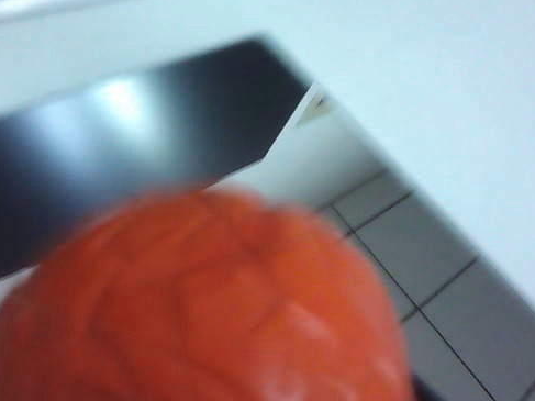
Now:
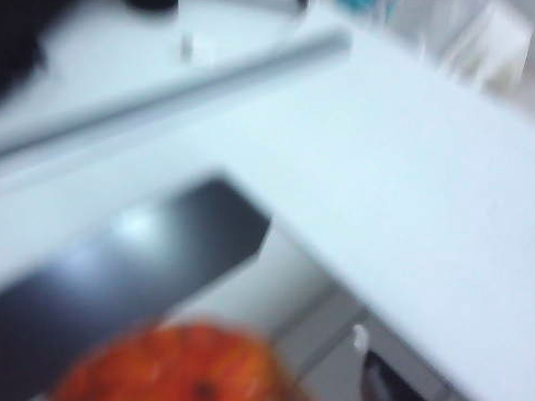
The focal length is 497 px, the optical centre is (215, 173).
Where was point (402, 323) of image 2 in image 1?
[441, 215]
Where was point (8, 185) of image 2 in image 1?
[19, 14]
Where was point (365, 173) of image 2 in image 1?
[415, 61]
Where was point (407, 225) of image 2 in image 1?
[455, 120]
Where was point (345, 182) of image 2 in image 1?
[393, 68]
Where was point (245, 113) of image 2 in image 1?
out of view
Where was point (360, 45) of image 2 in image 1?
out of view
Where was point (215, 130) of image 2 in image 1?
out of view
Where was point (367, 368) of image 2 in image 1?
on the gripper
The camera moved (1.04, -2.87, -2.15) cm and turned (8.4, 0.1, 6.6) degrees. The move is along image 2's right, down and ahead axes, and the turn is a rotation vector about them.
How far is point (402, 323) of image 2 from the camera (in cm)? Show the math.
Match in image 1: (441, 215)
Lens distortion: small
With the camera's turn undone = (441, 215) rotated by (-8.4, -0.1, -6.6) degrees = (452, 263)
Shift in y = 263 − 323 = -60 px
Pixels from centre = 263 − 173 = 90 px
Depth = (focal length × move down − pixels from centre × move ahead) ÷ shift = (497 × (-2.87) − 90 × (-2.15)) ÷ (-60) = (-1426.39 − (-193.5)) ÷ (-60) = -1232.89 ÷ (-60) = 20.5 cm
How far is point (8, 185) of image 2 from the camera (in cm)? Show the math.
Match in image 1: (19, 14)
Lens distortion: small
With the camera's turn undone = (19, 14) rotated by (-8.4, -0.1, -6.6) degrees = (12, 114)
Shift in y = 114 − 185 = -71 px
Pixels from centre = 114 − 173 = -59 px
Depth = (focal length × move down − pixels from centre × move ahead) ÷ shift = (497 × (-2.87) − (-59) × (-2.15)) ÷ (-71) = (-1426.39 − 126.85) ÷ (-71) = -1553.24 ÷ (-71) = 21.9 cm
